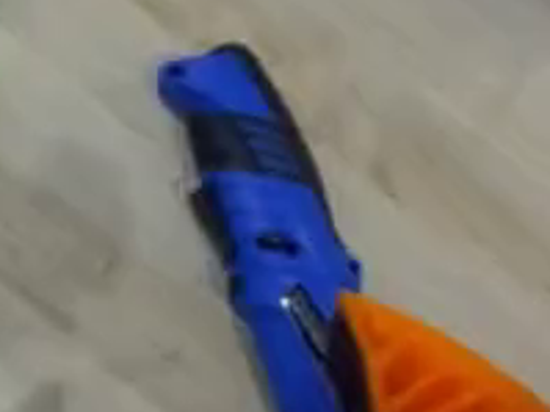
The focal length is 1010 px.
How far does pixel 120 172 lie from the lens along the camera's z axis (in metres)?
0.460

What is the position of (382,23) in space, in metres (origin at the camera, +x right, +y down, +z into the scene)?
(0.046, -0.082, 0.491)

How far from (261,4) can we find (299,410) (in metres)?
0.188

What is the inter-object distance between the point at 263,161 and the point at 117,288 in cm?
8.7

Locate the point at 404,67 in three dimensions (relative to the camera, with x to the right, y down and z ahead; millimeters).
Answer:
(56, -62, 489)

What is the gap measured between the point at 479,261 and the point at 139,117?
165mm

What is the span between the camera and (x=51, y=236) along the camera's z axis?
1.475 ft

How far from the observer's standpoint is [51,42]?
0.464 meters

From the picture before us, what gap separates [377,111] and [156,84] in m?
0.101

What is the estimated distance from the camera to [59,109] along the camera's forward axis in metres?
0.460

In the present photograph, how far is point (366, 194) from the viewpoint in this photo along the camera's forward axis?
0.477m

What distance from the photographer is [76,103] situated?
46.1cm

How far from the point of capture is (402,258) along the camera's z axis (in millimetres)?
475

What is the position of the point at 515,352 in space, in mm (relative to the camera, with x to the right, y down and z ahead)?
(104, 66, 477)

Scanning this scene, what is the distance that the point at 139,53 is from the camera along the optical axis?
0.470 m

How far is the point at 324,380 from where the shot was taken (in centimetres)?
41.4
